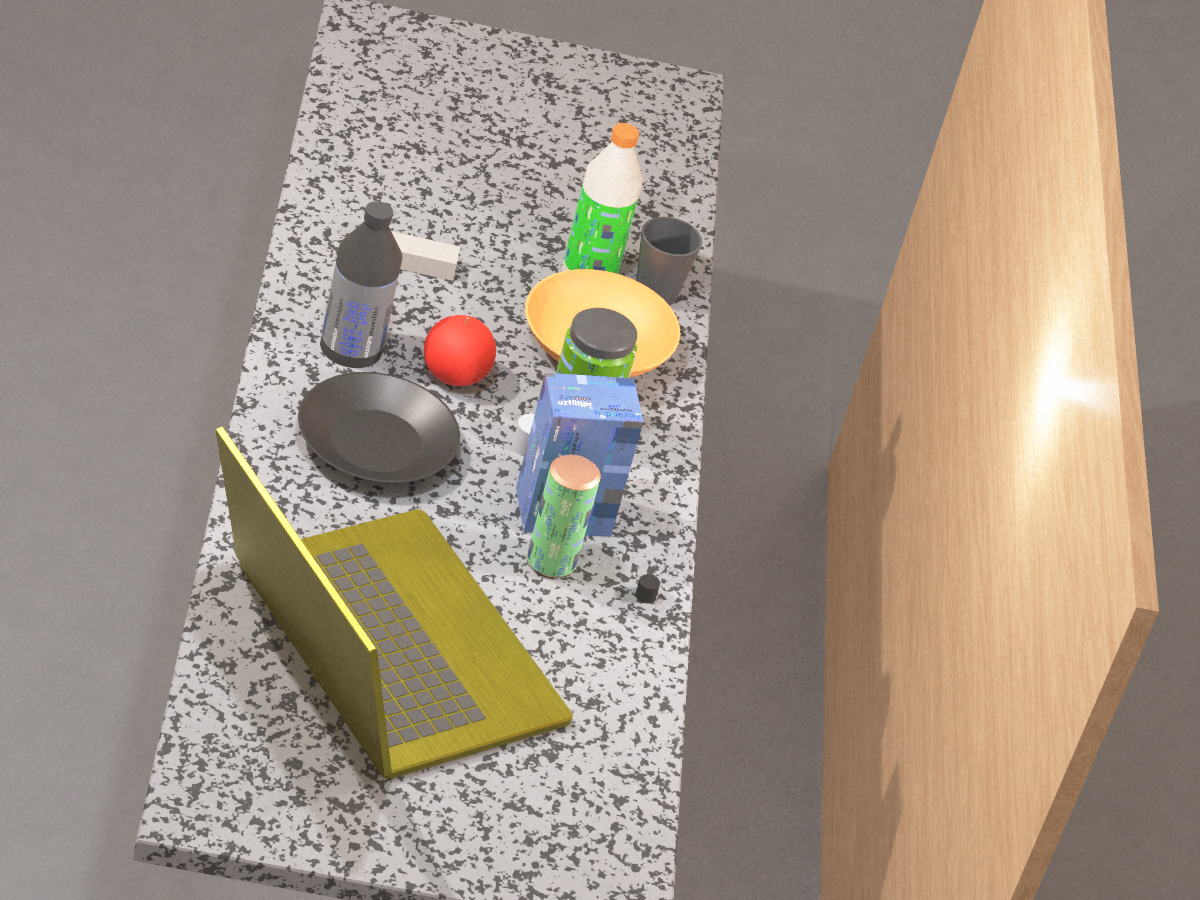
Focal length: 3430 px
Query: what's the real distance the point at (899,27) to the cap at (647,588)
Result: 2.28 metres.
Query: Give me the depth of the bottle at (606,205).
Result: 3.89 metres.
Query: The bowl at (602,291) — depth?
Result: 3.94 metres.
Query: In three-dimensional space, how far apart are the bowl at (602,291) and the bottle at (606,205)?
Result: 0.11 metres.
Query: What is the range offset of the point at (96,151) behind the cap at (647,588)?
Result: 1.39 metres.
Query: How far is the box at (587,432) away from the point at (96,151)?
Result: 1.65 metres.
